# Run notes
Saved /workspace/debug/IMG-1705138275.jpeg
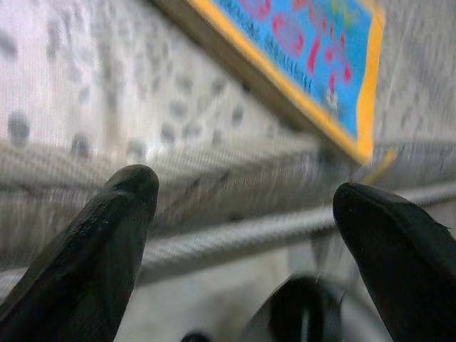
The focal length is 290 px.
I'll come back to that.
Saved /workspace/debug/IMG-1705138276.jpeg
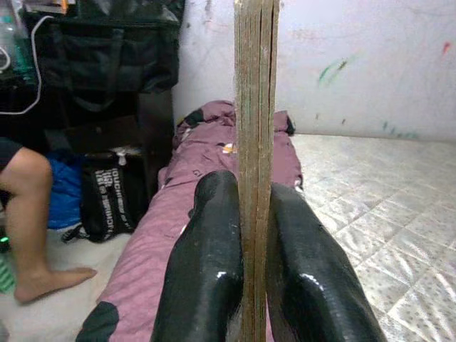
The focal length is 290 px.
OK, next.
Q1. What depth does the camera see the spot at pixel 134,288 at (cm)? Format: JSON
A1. {"result_cm": 54.3}

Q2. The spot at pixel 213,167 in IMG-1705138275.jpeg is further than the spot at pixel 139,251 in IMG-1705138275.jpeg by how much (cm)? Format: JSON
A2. {"result_cm": 4.1}

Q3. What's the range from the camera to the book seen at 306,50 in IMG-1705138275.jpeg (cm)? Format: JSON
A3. {"result_cm": 16.3}

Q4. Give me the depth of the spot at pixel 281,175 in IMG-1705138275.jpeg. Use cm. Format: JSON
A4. {"result_cm": 15.0}

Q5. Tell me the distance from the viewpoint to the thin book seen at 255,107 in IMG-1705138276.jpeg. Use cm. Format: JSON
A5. {"result_cm": 7.3}

